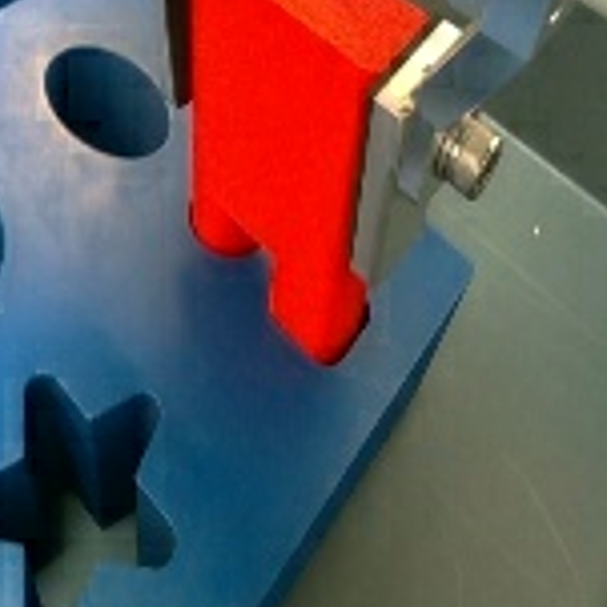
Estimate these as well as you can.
Which object has the greater depth, pixel (520, 588) or pixel (194, 351)?
=> pixel (520, 588)
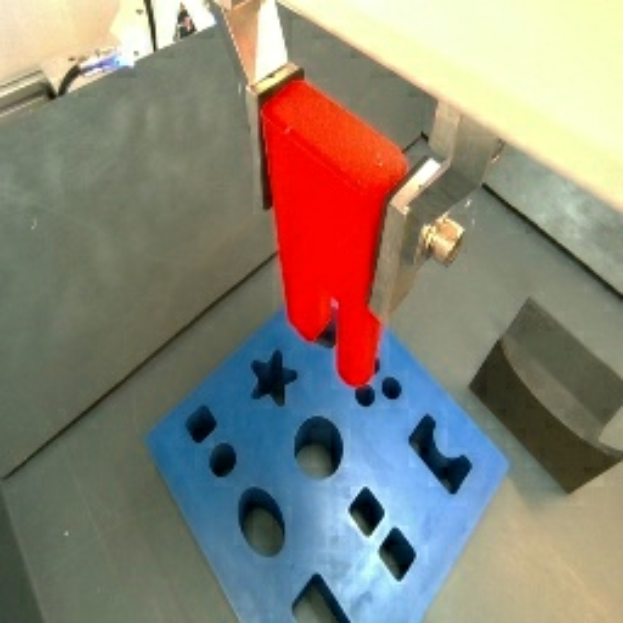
Which object has the greater depth, pixel (254, 412) or pixel (137, 261)?
=> pixel (137, 261)
